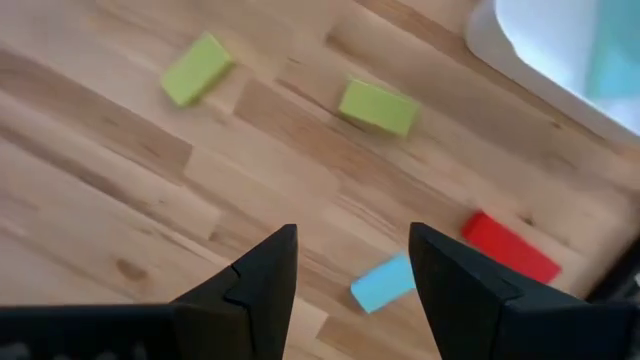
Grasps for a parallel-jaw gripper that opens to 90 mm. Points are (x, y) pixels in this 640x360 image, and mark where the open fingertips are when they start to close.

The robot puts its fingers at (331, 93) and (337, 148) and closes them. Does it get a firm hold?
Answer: No

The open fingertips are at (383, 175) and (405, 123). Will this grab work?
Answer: No

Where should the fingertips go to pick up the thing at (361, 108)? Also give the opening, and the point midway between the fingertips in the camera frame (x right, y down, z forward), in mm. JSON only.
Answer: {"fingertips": [[365, 135], [388, 80]], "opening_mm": 50, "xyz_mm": [44, -63, 285]}

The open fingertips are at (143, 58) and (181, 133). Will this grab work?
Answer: No

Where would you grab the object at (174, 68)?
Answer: [[180, 49], [220, 95]]

